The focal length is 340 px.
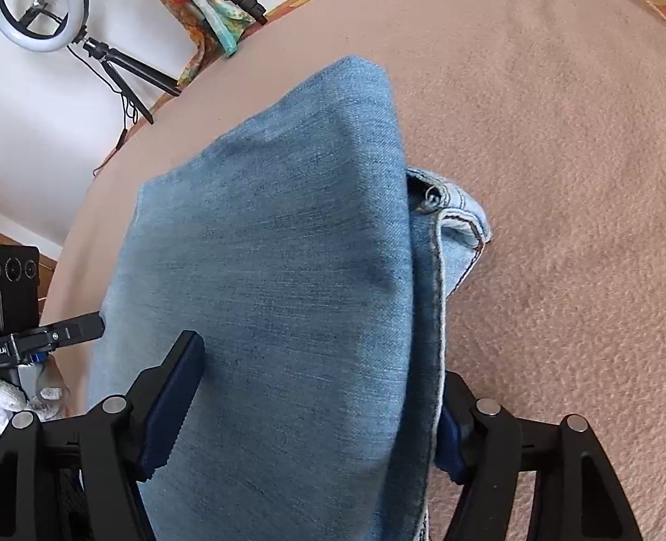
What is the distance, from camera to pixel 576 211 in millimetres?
105

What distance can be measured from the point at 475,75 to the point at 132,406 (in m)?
0.211

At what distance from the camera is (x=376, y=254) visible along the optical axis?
94 mm

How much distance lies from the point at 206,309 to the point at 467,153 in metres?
0.136

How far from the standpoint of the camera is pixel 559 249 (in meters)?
0.105

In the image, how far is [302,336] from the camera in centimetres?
10.4

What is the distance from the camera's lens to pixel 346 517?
78 millimetres

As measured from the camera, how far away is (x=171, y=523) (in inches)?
4.31

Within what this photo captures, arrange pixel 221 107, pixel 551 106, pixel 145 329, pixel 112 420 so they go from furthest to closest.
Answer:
pixel 221 107, pixel 145 329, pixel 551 106, pixel 112 420

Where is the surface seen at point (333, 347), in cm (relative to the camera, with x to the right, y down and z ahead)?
(0.0, 2.2, 9.6)

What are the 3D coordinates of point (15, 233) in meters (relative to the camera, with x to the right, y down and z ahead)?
(-1.762, -0.184, 1.269)

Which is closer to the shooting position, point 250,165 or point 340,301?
point 340,301

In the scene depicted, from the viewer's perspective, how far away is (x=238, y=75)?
0.338m

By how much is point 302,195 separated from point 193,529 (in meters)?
0.145

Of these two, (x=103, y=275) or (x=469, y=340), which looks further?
(x=103, y=275)

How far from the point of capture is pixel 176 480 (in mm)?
114

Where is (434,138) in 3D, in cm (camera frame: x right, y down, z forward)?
(5.2, -6.5, 15.6)

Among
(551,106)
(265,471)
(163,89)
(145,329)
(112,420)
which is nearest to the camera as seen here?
(112,420)

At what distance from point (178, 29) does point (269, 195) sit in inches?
21.45

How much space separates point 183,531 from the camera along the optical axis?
105mm

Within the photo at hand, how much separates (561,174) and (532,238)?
0.032m

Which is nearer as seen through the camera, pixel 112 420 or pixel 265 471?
pixel 112 420

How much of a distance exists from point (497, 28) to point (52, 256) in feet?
7.154
